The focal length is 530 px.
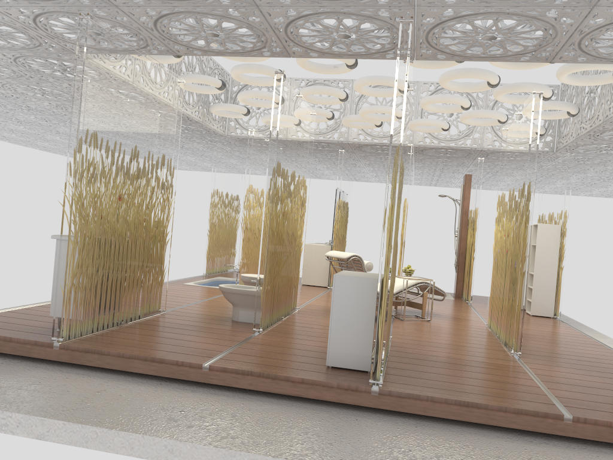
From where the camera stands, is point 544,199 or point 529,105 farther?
point 544,199

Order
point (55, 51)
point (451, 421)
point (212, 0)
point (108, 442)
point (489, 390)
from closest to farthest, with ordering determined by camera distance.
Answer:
point (108, 442), point (451, 421), point (489, 390), point (212, 0), point (55, 51)

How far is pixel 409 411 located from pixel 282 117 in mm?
3066

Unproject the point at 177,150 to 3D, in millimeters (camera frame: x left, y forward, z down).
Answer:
(1429, 5881, -885)

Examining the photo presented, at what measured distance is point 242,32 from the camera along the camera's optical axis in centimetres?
486

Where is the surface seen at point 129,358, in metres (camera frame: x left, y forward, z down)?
(1.35, 4.04, 0.98)

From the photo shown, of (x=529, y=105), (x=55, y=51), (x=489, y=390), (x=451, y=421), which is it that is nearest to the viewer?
(x=451, y=421)

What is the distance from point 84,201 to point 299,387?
7.45ft

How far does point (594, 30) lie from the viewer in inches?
163

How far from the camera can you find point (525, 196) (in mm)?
5181

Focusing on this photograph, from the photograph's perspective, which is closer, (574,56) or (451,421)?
(451,421)

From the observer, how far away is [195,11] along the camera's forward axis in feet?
14.5

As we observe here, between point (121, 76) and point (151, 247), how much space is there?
1721 mm

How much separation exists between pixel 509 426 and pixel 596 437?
526 mm

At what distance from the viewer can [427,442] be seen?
3.22 metres

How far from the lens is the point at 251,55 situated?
544 cm

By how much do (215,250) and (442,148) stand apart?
4855mm

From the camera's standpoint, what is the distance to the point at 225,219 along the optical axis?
11165mm

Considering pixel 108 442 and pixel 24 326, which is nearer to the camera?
pixel 108 442

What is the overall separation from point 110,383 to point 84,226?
130 centimetres

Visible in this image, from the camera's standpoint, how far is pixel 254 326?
524 centimetres

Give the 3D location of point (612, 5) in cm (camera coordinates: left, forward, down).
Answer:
(-213, 370, -156)

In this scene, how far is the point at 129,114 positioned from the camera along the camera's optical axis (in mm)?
4851
